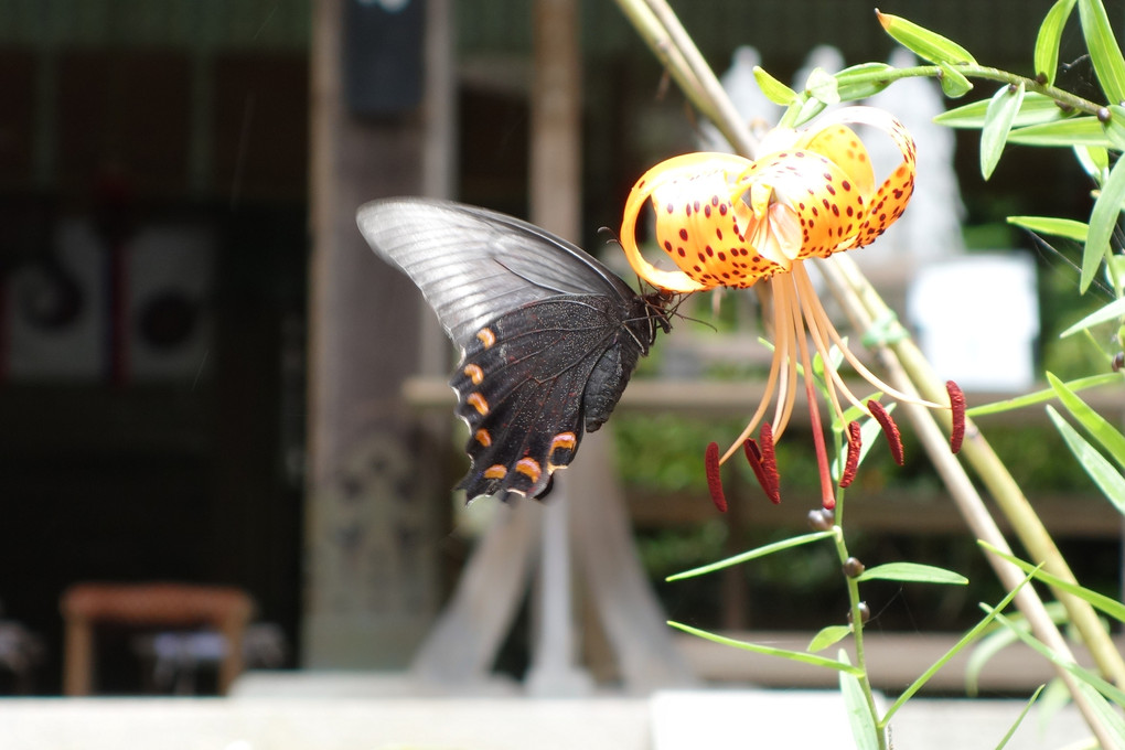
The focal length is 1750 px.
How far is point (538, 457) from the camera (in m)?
0.436
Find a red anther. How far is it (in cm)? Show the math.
Pixel: (770, 463)
Edge pixels: (764, 422), (775, 504)
Apparent size = √((775 - 764)² + (504 - 422)²) = 83 px
Real size ≈ 1.8 cm
Distance from the camera = focal length · real size / apparent size = 1750 · 1.8 / 83 = 38.0 cm
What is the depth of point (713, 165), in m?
0.367
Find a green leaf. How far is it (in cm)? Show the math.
Pixel: (770, 649)
Edge pixels: (668, 622), (861, 672)
Apparent size = √((861 - 668)² + (672 - 622)²) = 199 px
Real size ≈ 4.0 cm
Distance from the camera = focal length · real size / apparent size = 1750 · 4.0 / 199 = 35.2 cm
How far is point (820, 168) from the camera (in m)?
0.361
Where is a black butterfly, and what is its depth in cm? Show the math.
Pixel: (518, 331)
Edge pixels: (434, 200), (581, 435)
Apparent size = √((581 - 434)² + (435 - 200)²) = 277 px
Real size ≈ 7.0 cm
Distance from the camera = focal length · real size / apparent size = 1750 · 7.0 / 277 = 44.2 cm
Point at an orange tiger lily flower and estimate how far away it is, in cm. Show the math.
Pixel: (773, 248)
Edge pixels: (770, 134), (827, 505)
Apparent size = √((827 - 770)² + (505 - 134)²) = 375 px
Real size ≈ 7.9 cm
Distance from the camera = focal length · real size / apparent size = 1750 · 7.9 / 375 = 36.9 cm
